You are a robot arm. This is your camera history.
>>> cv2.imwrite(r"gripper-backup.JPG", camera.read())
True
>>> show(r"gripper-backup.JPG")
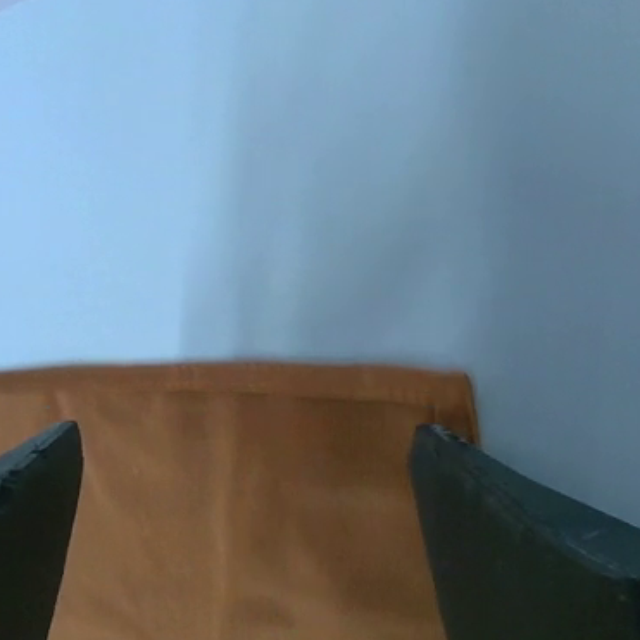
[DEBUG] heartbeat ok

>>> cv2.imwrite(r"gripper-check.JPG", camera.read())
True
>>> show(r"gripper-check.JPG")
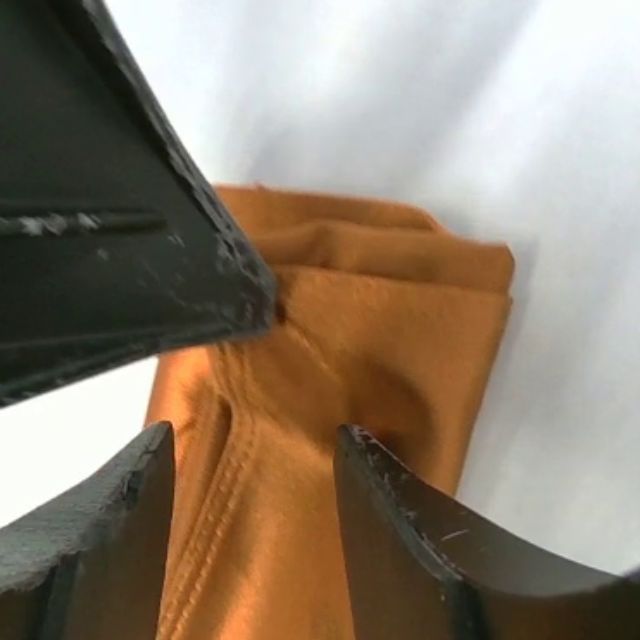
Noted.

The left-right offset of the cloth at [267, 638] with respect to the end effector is 0.6 centimetres right.
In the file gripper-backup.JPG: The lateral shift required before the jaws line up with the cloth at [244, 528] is 0.1 centimetres left.
